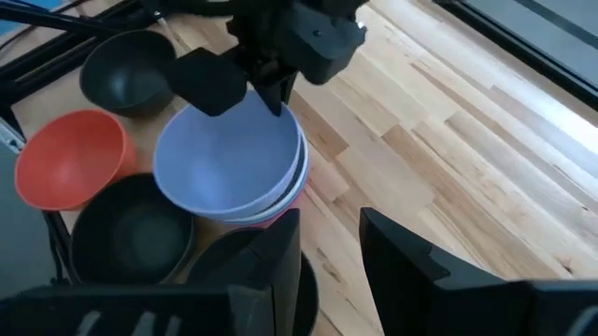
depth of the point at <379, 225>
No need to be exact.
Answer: 0.09 m.
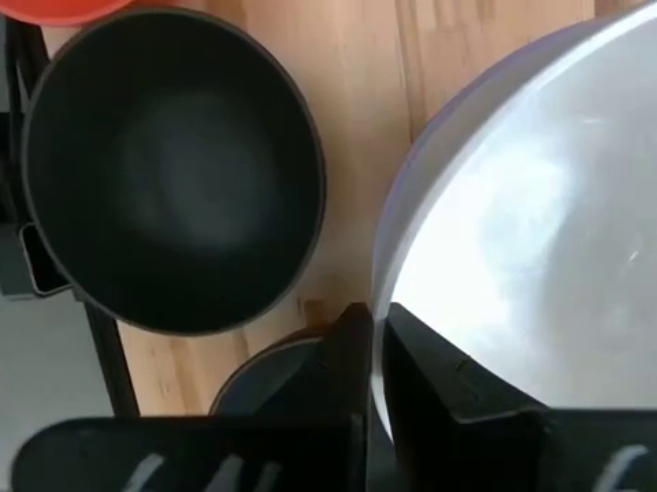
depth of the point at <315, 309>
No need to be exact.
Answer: 0.28 m.
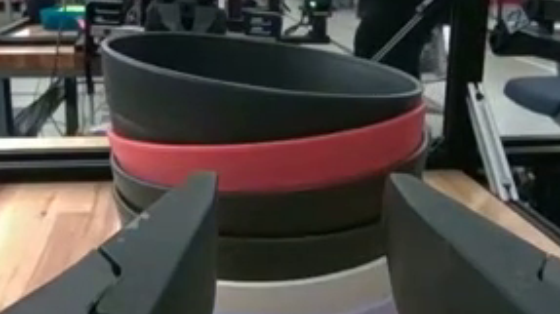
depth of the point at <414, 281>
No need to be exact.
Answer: 0.09 m.
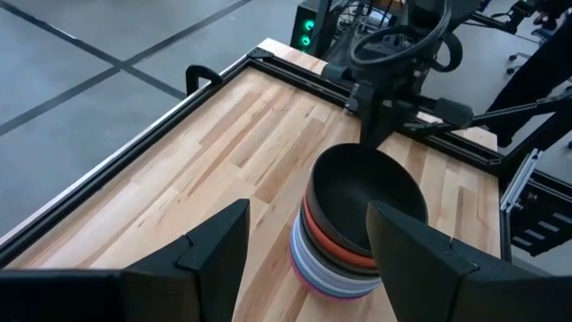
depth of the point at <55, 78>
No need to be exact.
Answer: 1.97 m.
